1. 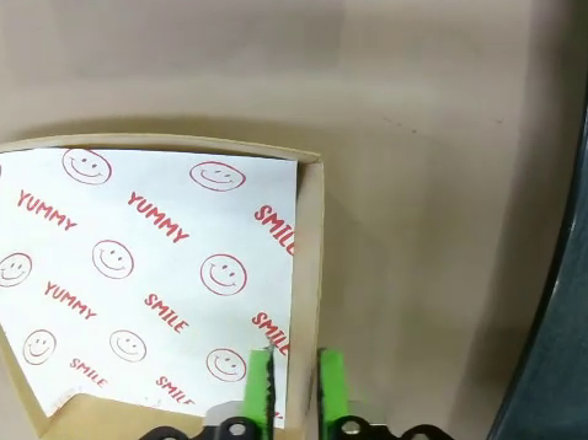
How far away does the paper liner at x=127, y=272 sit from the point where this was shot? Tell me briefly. Close to 16.4 centimeters.
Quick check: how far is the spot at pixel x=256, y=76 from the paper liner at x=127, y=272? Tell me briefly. Close to 8.7 centimeters.
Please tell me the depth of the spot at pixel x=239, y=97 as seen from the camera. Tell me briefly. It's about 14.4 centimeters away.
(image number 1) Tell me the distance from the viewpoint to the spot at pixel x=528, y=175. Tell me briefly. Looks like 14.1 centimeters.
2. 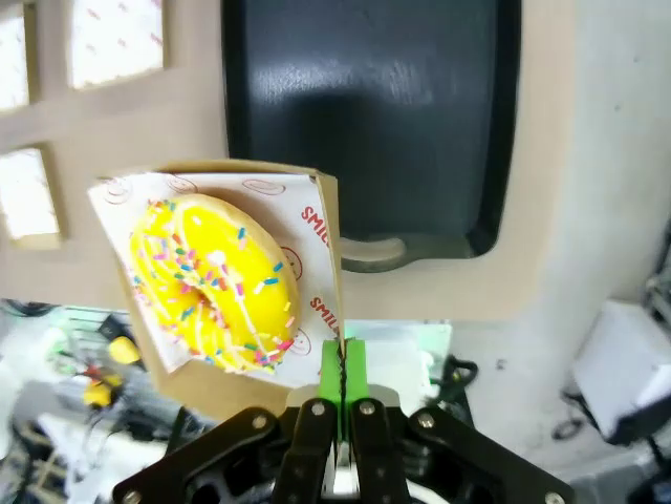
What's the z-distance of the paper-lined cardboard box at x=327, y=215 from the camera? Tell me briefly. Roughly 13.9 centimeters.
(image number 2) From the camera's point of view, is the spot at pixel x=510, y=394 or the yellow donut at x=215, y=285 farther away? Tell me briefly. That would be the spot at pixel x=510, y=394.
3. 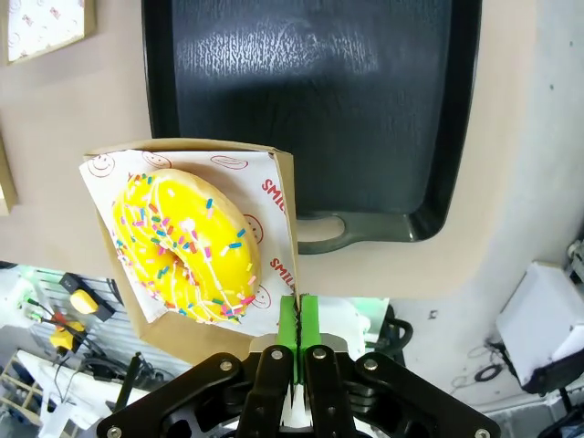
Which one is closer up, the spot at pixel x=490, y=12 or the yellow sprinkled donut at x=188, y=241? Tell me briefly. The yellow sprinkled donut at x=188, y=241 sits closer.
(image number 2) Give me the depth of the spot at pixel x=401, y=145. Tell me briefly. It's roughly 37.4 centimeters from the lens.
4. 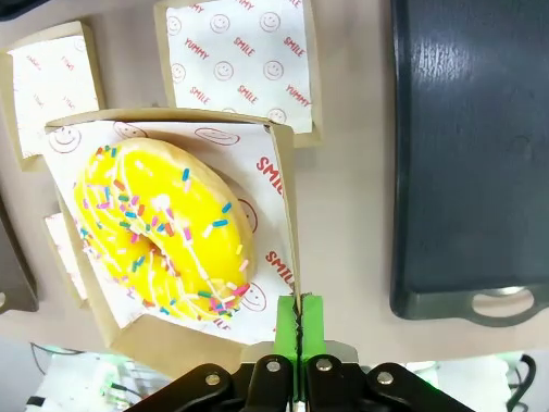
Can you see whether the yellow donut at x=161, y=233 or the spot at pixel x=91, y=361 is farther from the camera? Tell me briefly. The spot at pixel x=91, y=361, I'd say.
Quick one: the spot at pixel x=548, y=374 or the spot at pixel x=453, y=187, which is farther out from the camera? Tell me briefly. I'd go with the spot at pixel x=548, y=374.
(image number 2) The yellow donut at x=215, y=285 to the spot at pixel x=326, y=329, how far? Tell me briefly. 5.2 centimeters
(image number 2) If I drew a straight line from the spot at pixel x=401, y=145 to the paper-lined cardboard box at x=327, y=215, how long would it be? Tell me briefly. Roughly 26.5 centimeters.
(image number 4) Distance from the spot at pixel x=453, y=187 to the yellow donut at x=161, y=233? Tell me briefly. ~30.9 centimeters
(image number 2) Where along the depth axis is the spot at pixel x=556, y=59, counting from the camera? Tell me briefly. That's 32.1 centimeters.
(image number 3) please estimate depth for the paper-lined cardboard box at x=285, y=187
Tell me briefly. It's roughly 14.1 centimeters from the lens.
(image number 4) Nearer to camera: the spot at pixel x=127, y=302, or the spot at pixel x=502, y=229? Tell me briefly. The spot at pixel x=127, y=302 is nearer.
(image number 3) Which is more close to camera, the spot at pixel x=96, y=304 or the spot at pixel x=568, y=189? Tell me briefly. It's the spot at pixel x=96, y=304.
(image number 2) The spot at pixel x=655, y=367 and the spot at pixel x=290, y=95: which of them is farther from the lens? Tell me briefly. The spot at pixel x=655, y=367 is further.
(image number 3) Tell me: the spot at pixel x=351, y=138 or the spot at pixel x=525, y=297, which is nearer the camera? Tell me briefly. It's the spot at pixel x=351, y=138.
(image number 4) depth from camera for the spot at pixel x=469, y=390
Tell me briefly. 60.1 centimeters, roughly.
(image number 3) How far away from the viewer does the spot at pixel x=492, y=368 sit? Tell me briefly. I'd estimate 193.7 centimeters.
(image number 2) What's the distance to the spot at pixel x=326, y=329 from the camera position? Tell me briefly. About 16.4 centimeters.
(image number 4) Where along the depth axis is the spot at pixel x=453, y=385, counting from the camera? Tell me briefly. 63.3 centimeters, roughly.
